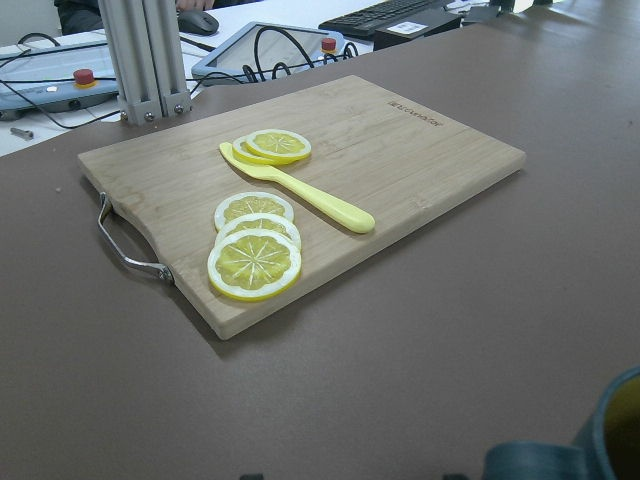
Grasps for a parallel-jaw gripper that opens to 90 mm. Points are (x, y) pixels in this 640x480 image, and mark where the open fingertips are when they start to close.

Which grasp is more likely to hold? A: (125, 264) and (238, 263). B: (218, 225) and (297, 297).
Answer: B

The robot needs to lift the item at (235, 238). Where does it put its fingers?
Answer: [[196, 256], [316, 258]]

